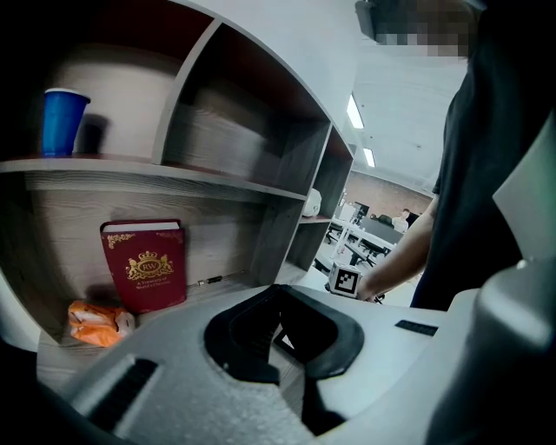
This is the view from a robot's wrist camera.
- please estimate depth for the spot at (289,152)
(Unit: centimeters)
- It's 36.5 centimeters away.
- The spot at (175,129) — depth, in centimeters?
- Estimated at 17.9 centimeters.
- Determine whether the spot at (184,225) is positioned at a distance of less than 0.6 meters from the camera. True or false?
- True
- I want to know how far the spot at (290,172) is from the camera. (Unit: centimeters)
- I'd estimate 36.4 centimeters.
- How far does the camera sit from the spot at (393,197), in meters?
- It's 3.583 meters away.
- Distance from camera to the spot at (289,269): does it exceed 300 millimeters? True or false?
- True
